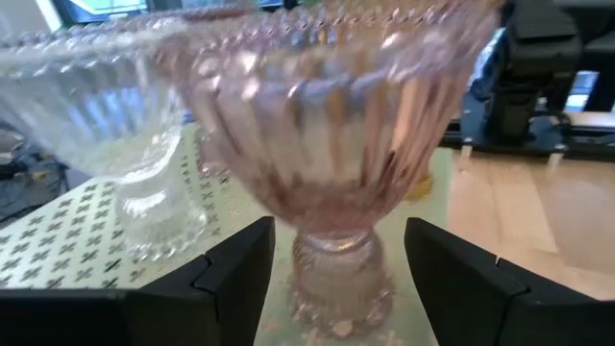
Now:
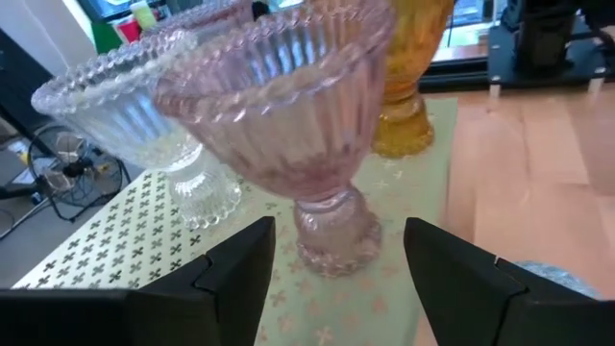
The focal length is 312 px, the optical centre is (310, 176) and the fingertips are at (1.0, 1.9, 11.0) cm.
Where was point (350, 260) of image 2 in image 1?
[350, 320]
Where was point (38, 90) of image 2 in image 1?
out of view
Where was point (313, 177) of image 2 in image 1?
[332, 206]
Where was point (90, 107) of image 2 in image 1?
[24, 76]
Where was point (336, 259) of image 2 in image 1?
[335, 314]
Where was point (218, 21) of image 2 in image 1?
[214, 21]
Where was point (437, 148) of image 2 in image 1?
[434, 197]
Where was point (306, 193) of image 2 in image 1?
[315, 224]
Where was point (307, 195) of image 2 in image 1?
[317, 228]
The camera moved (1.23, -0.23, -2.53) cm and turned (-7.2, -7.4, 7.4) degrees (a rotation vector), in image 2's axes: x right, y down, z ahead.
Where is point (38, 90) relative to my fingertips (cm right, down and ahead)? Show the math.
In image 1: out of view, so can't triangulate
Depth ≈ 12.7 cm
Right of the camera = (x − centre x) × depth ÷ focal length = (38 − 310) × 12.7 ÷ 312 = -11.1 cm
Down from the camera = (y − centre y) × depth ÷ focal length = (90 − 176) × 12.7 ÷ 312 = -3.5 cm
From the fingertips = (right, down, depth) − fingertips = (-11.1, -3.5, 12.7) − (1.0, 1.9, 11.0) = (-12.1, -5.4, 1.7) cm
Would closing now pinch that exact spot? no
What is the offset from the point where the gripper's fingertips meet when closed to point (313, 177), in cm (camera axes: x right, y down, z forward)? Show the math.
In image 1: (332, 206)
Lens distortion: small
Without the rotation = (332, 206) rotated by (7.2, 7.4, -7.4) degrees = (374, 161)
Disparity in x = 374 − 313 = 61 px
Pixels from centre = 374 − 310 = 64 px
Depth = (focal length × move right − pixels from centre × move ahead) ÷ disparity = (312 × 1.23 − 64 × (-2.53)) ÷ 61 = (383.76 − (-161.92)) ÷ 61 = 545.68 ÷ 61 = 8.9 cm
Right of the camera = (x − centre x) × depth ÷ focal length = (313 − 310) × 8.9 ÷ 312 = 0.1 cm
Down from the camera = (y − centre y) × depth ÷ focal length = (177 − 176) × 8.9 ÷ 312 = 0.0 cm
From the fingertips = (right, down, depth) − fingertips = (0.1, 0.0, 8.9) − (1.0, 1.9, 11.0) = (-0.9, -1.9, -2.1) cm
Would closing now pinch that exact spot? no
